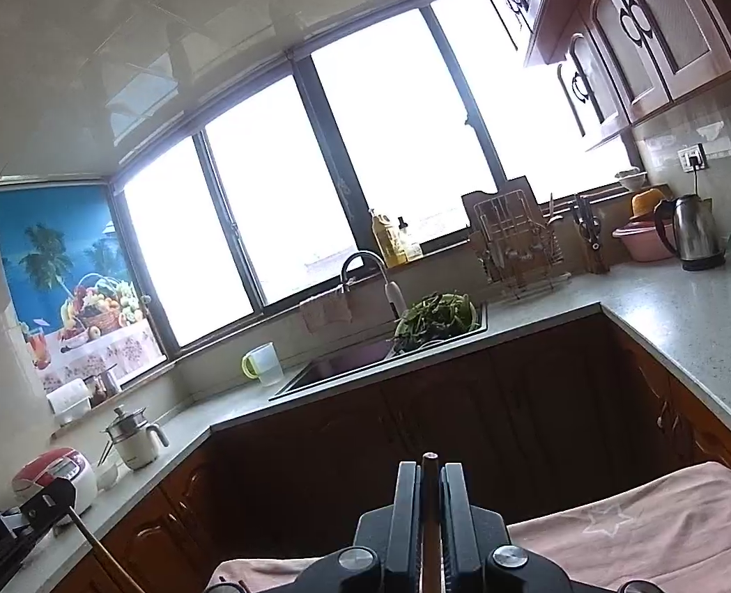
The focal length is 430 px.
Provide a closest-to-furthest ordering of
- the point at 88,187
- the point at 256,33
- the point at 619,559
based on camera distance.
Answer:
the point at 619,559, the point at 256,33, the point at 88,187

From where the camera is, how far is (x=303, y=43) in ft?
6.17

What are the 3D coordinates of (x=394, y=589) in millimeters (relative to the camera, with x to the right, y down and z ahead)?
(4, 54, 66)

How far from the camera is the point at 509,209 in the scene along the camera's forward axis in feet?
4.87

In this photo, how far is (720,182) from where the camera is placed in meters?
0.98

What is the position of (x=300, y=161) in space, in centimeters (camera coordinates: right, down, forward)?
(-32.9, -67.2, 204.1)

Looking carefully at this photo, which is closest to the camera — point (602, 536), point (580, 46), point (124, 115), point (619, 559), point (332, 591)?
point (332, 591)

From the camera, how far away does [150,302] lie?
232.8 cm

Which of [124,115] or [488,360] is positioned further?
[124,115]

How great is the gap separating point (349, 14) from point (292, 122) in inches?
24.44

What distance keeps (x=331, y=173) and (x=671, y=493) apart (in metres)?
1.89

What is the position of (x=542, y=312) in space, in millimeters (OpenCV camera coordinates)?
(521, 39, 1198)

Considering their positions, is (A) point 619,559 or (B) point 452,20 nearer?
(A) point 619,559

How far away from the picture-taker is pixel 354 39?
1863 mm

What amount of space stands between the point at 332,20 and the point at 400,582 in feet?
7.26

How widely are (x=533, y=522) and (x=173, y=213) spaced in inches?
92.98

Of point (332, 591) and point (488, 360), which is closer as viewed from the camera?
point (332, 591)

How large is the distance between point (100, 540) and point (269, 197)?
5.563 feet

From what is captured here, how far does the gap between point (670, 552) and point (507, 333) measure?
0.89 m

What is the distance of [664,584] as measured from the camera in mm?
264

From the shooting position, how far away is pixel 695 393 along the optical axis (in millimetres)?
502

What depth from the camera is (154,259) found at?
92.11 inches

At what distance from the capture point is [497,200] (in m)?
1.49
